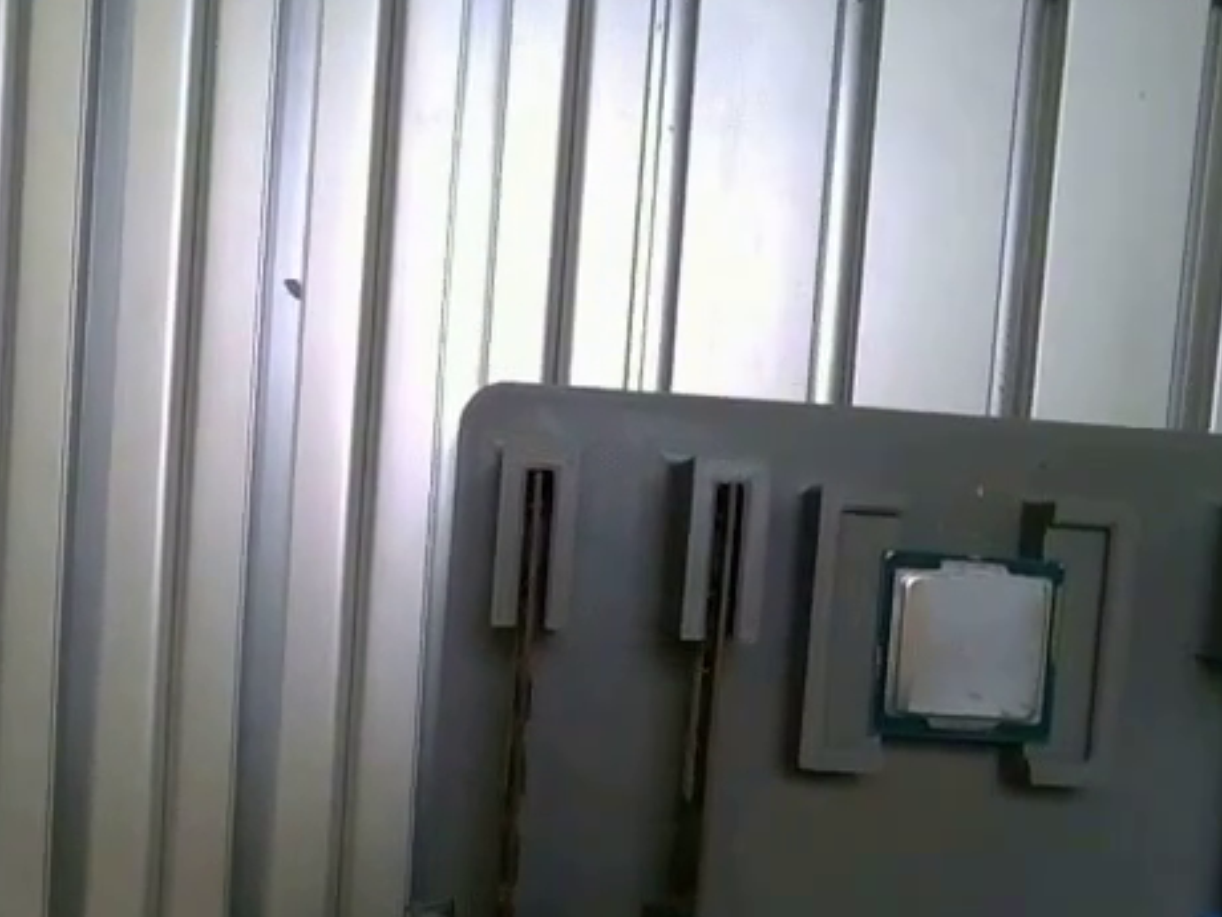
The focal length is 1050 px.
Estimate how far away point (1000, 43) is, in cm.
21.7
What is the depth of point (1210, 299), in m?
0.22
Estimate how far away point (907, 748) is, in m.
0.22
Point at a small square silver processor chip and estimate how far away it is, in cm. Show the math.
Location: (965, 639)
Opposite edges: (963, 737), (973, 559)
Size in the image = √((973 - 963)² + (737 - 559)²) = 178 px
True size ≈ 3.6 cm
Distance = focal length × true size / size in the image = 1050 × 3.6 / 178 = 21.2 cm
